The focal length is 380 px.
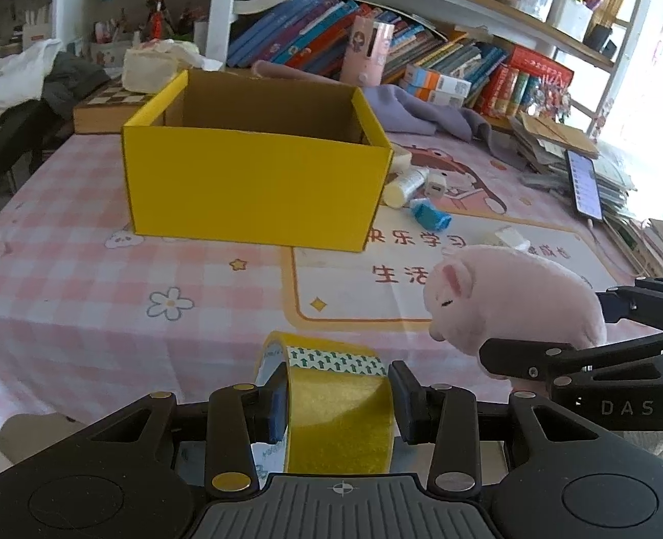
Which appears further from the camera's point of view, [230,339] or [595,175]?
[595,175]

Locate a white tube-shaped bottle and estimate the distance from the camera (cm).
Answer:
(405,187), 45.6 cm

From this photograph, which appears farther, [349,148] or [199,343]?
[349,148]

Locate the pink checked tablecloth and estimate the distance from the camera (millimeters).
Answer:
(62, 293), 273 millimeters

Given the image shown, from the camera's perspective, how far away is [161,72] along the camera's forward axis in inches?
19.47

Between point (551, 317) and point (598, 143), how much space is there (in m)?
0.95

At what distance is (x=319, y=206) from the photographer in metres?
0.34

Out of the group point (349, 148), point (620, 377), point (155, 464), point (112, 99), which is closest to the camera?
point (155, 464)

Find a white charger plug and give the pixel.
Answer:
(506,238)

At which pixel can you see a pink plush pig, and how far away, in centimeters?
(512, 303), 17.3 centimeters

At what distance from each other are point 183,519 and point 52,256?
0.36 meters

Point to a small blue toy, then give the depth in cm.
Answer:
(429,215), 44.2 cm

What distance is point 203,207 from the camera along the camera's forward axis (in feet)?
1.09

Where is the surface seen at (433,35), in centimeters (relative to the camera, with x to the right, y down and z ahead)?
(22.2, -52.6, 71.8)

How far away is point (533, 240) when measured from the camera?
19.46 inches

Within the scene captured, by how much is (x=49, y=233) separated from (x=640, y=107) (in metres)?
1.74

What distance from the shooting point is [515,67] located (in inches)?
31.48

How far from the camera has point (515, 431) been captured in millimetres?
78

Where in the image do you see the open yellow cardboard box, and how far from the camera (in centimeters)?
(254,191), 32.7 centimeters

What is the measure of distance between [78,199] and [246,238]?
0.22 meters

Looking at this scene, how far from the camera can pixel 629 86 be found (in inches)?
37.90

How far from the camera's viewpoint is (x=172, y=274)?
1.040ft

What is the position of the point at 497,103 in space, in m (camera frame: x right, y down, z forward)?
(0.439, -0.447, 0.882)
